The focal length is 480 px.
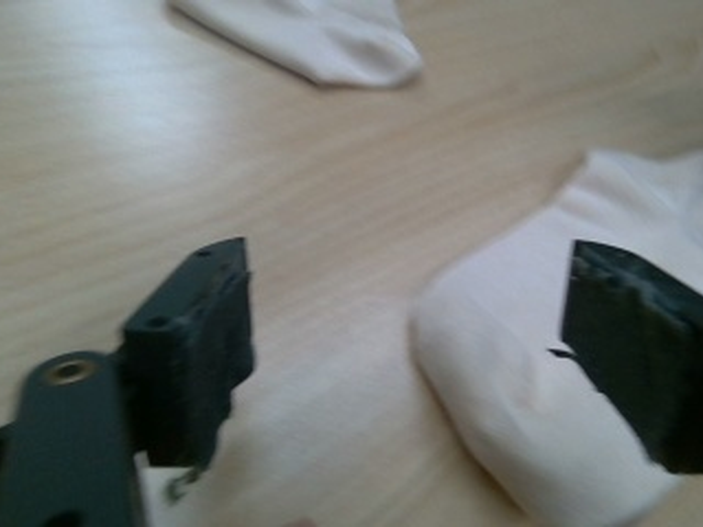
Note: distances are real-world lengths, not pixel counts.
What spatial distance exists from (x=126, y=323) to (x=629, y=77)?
11.98 inches

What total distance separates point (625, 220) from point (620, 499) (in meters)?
0.108

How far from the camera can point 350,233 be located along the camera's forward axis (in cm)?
16.2

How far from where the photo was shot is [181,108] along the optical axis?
0.187 m

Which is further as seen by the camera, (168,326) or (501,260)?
(501,260)

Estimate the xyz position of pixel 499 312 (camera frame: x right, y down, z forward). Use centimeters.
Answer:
(4.8, 1.6, 15.2)

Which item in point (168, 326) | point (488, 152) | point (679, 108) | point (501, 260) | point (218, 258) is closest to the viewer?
point (168, 326)

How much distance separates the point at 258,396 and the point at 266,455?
0.050 ft

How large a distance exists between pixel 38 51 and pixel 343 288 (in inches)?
6.36

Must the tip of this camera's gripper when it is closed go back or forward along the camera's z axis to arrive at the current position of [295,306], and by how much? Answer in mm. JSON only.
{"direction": "forward", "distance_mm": 28}

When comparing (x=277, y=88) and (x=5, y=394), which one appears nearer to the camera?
(x=5, y=394)

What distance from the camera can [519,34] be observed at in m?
0.280

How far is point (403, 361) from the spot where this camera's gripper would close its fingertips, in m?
0.031

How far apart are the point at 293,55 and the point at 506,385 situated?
16.2cm

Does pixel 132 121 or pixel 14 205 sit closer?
pixel 14 205

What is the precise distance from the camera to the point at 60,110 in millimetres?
175

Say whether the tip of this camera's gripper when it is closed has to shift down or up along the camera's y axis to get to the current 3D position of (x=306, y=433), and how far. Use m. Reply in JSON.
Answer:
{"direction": "down", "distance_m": 0.035}

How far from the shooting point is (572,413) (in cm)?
13.4

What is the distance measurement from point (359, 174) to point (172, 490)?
121 millimetres

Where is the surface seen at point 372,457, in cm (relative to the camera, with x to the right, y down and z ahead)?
(0.5, 4.9, 11.9)

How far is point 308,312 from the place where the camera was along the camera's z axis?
141 mm

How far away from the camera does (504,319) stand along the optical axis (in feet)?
0.494

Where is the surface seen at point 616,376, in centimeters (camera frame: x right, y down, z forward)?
(4.7, 2.0, 8.3)

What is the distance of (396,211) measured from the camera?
6.80 inches

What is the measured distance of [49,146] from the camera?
164 mm

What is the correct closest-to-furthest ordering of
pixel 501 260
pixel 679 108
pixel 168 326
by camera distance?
pixel 168 326 → pixel 501 260 → pixel 679 108

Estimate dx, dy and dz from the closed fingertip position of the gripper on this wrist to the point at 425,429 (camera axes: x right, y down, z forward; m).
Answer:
(0.008, 0.036, 0.012)
